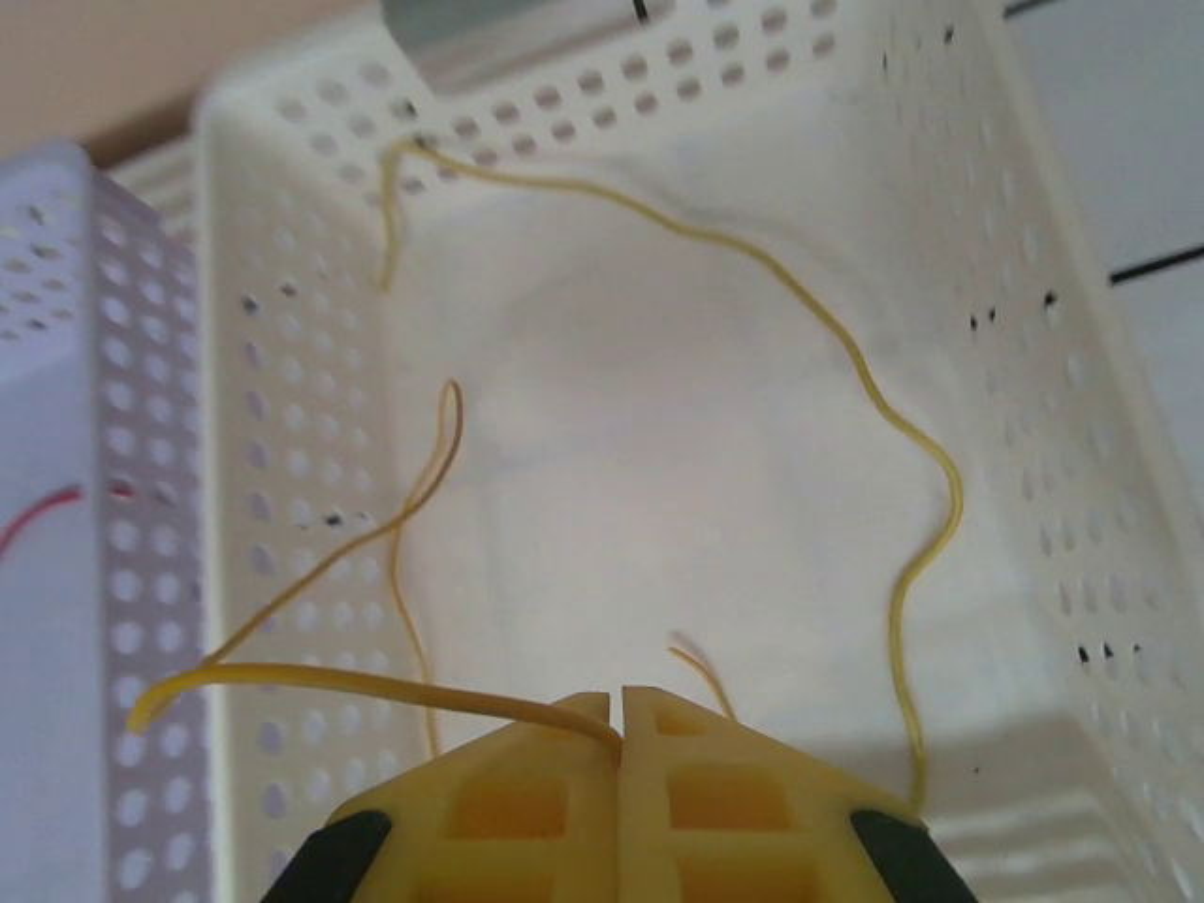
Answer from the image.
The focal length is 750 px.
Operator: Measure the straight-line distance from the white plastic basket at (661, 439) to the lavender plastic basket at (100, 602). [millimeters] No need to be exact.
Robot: 165
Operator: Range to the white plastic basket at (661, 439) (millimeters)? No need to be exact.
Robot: 242
